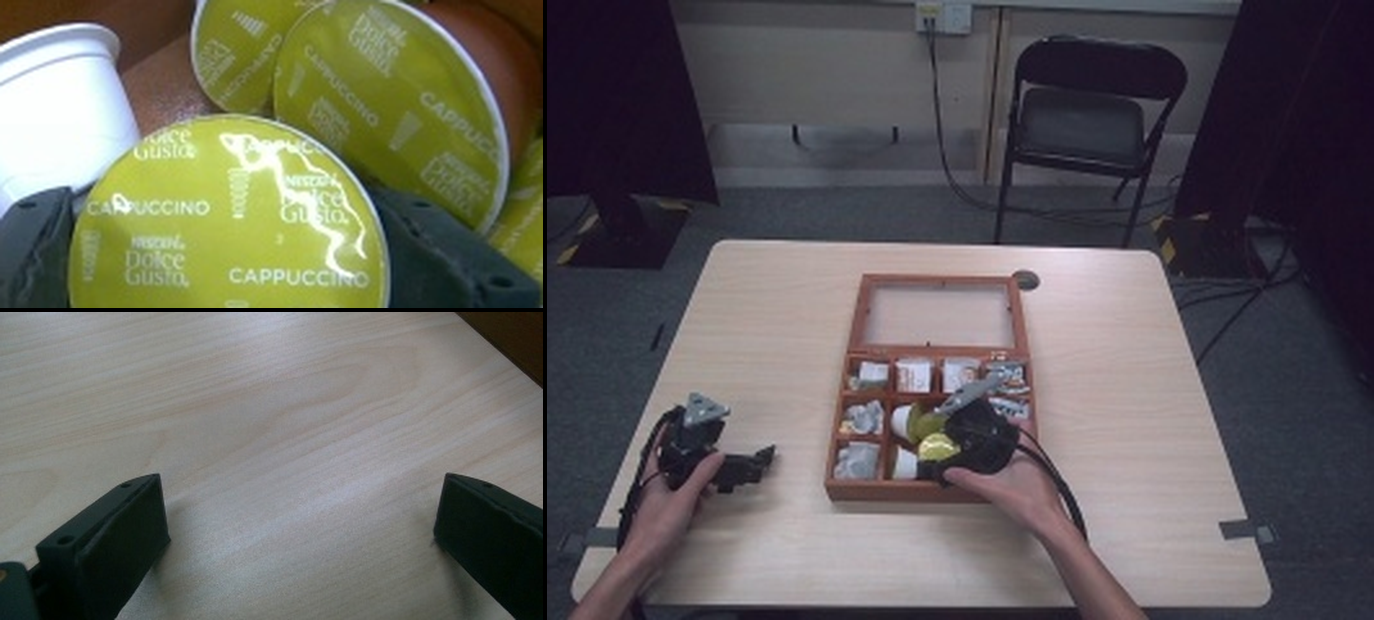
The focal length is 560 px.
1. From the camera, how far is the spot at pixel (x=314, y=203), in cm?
8.5
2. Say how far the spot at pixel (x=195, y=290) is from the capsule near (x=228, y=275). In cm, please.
0.5
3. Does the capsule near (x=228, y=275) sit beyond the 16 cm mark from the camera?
no
